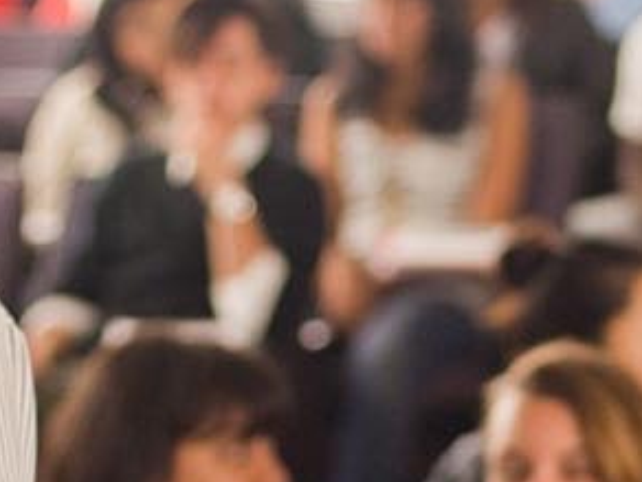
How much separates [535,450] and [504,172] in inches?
103

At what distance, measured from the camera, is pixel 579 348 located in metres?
4.08

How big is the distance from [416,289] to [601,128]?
108cm

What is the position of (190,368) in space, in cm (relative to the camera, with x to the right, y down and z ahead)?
(-13, 13, 417)

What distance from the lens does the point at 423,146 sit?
657 centimetres

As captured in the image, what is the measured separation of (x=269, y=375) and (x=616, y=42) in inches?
132

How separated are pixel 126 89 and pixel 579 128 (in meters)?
0.72

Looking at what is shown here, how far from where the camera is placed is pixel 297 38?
7386mm

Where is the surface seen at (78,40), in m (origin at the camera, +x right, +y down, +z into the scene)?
(-0.44, -0.36, 7.67)

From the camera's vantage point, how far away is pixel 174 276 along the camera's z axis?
584 cm

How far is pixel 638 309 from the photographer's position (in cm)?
509

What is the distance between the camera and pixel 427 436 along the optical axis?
19.1 feet

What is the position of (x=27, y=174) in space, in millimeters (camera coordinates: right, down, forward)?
(-463, -105, 6767)

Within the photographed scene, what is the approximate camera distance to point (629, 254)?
16.9ft

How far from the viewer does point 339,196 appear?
256 inches

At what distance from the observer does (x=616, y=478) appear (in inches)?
156

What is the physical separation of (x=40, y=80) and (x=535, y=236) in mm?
2484
